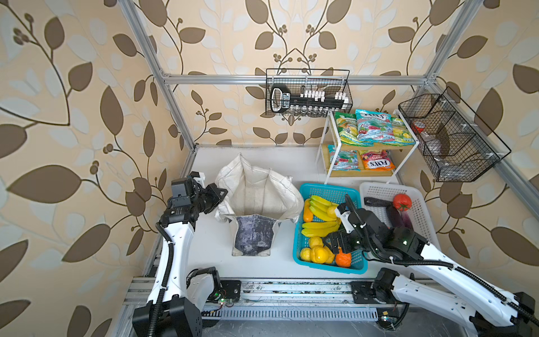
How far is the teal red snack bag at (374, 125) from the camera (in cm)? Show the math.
Endpoints: (357, 125), (392, 125)
Real size ≈ 13.6 cm
Size in pixels = 392 - 357 = 35 px
Focal length ≈ 210 px
Distance = focal length × real size / size in pixels = 210 × 13.6 / 35 = 81.6 cm
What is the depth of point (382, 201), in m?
0.957
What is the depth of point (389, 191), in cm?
94.2
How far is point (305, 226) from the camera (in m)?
0.870
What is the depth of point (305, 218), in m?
0.901
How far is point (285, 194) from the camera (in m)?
0.820
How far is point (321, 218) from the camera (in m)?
0.908
